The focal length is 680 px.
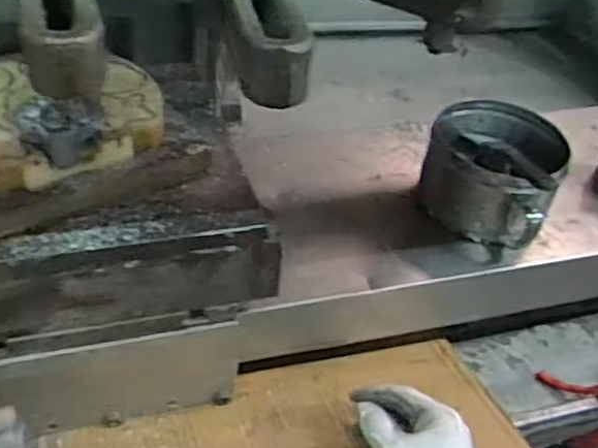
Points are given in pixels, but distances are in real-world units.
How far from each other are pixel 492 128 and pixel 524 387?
0.278 meters

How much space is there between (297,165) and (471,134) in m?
0.194

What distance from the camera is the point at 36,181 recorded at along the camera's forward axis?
0.460 metres

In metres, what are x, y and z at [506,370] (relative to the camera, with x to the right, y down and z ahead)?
(0.223, 0.157, 0.734)

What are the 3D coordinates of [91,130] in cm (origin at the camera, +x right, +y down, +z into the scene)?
(-14.8, -6.6, 48.3)

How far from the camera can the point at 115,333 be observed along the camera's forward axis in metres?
0.517

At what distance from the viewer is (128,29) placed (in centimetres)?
90.1

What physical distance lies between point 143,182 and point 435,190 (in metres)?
0.328

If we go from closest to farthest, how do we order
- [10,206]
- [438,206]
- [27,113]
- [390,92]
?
[10,206], [27,113], [438,206], [390,92]

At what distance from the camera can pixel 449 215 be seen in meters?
0.696

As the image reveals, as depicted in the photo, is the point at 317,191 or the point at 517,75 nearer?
the point at 317,191

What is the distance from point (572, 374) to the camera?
755 millimetres

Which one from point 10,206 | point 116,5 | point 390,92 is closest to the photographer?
point 10,206

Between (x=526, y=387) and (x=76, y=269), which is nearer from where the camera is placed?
(x=76, y=269)

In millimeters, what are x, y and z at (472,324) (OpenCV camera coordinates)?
(215, 125, 847)

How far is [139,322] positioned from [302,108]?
77.2 cm

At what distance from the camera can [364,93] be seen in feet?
3.917

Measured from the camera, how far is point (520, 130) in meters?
0.768

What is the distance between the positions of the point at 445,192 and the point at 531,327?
21.9 centimetres

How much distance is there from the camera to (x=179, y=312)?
0.537 meters

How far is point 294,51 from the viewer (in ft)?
0.896

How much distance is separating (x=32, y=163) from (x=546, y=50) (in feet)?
3.230

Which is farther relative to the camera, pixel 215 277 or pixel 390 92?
pixel 390 92
